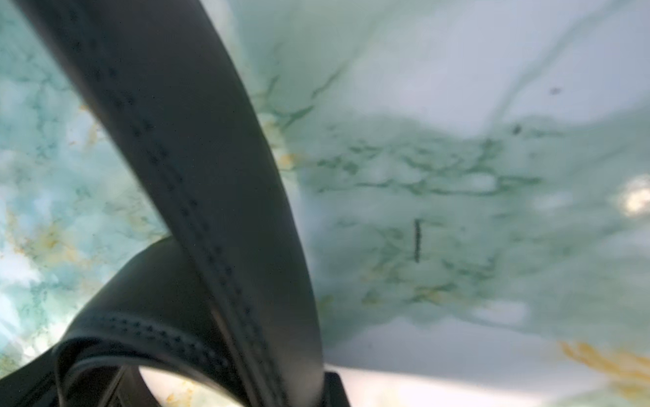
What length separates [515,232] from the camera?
71 millimetres

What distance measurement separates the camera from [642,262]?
0.220 feet

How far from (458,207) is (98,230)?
0.408ft

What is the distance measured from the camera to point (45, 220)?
128 mm

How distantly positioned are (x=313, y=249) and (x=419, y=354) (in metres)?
0.04

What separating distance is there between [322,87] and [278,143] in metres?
0.02

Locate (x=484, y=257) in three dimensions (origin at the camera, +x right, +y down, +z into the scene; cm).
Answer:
(3.4, 1.1, 7.6)

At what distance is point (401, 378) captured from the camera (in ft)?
0.32

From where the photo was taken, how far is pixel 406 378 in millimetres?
98

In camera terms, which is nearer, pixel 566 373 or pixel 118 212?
pixel 566 373

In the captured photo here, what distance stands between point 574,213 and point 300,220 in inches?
2.21

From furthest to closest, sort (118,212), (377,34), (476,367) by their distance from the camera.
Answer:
1. (118,212)
2. (476,367)
3. (377,34)

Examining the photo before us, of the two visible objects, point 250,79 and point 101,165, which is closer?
point 250,79

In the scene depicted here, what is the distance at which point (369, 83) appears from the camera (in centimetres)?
6.8

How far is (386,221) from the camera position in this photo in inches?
3.12

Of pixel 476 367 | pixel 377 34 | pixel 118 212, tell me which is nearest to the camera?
pixel 377 34

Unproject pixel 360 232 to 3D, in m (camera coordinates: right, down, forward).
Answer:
(0.008, 0.007, 0.083)

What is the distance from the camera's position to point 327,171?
78 millimetres

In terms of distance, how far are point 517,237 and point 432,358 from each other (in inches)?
1.54

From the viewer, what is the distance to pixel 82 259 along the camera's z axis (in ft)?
0.43

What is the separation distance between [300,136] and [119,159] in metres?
0.06

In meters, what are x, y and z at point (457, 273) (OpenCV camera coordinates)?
(0.030, 0.015, 0.079)
